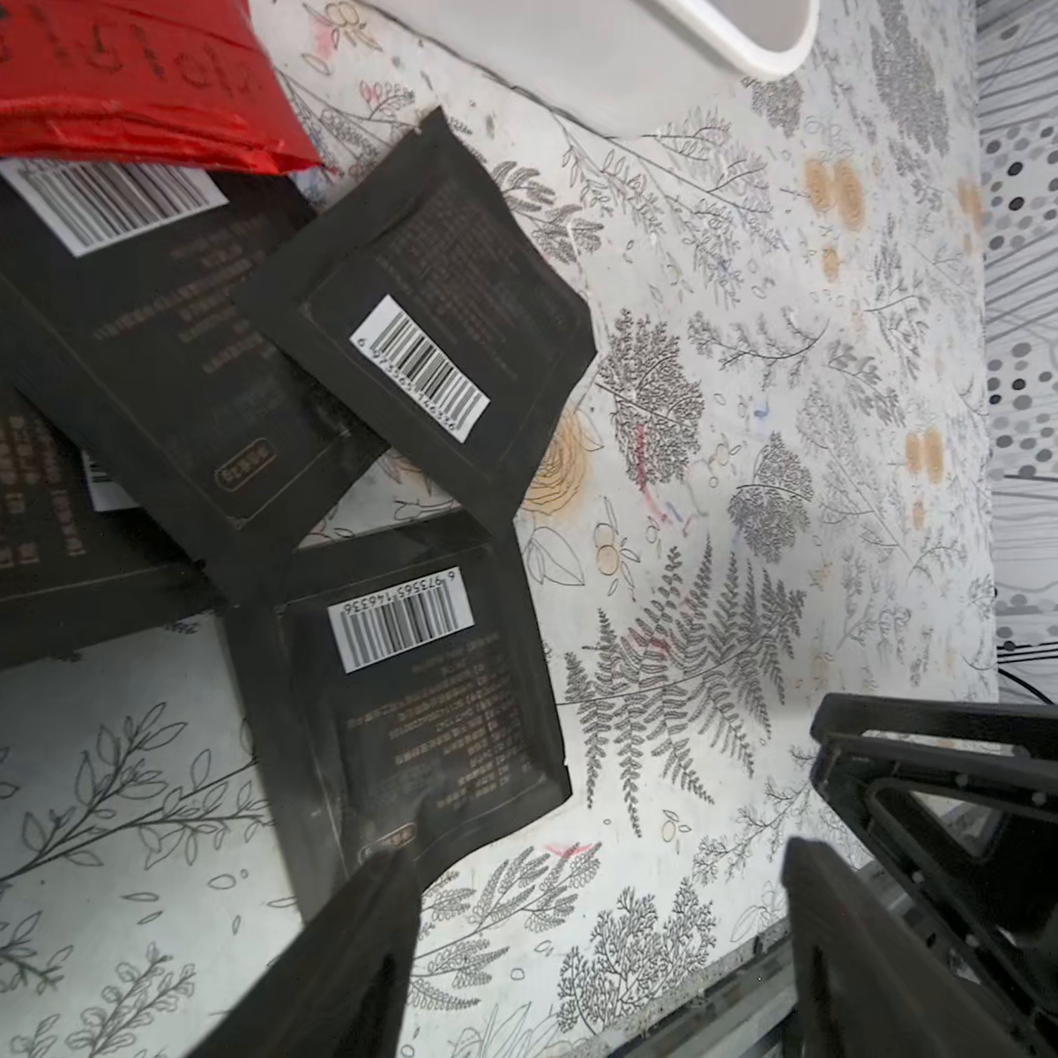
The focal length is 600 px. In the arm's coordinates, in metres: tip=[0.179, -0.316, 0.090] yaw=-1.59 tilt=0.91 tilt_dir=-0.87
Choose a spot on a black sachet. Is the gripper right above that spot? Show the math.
Black sachet: pixel (419, 716)
Going straight down, the gripper lands at: (381, 768)
Gap right in the picture ≈ 0.010 m
Gap up in the picture ≈ 0.010 m
Picture right, in the arm's axes = (cos(yaw), sin(yaw)) = (cos(-1.59), sin(-1.59)) = (-0.019, -1.000)
Picture up, in the arm's axes = (-sin(yaw), cos(yaw)) = (1.000, -0.019)
Move = gap right × picture right + gap up × picture up = 0.010 × (-0.019, -1.000) + 0.010 × (1.000, -0.019) = (0.010, -0.010) m
New position = tip + move = (0.179, -0.316) + (0.010, -0.010) = (0.189, -0.326) m
Distance to move = √(0.010² + (-0.010)²) = 0.014 m
Lined up (within 0.02 m)? 0.014 < 0.02, so yes
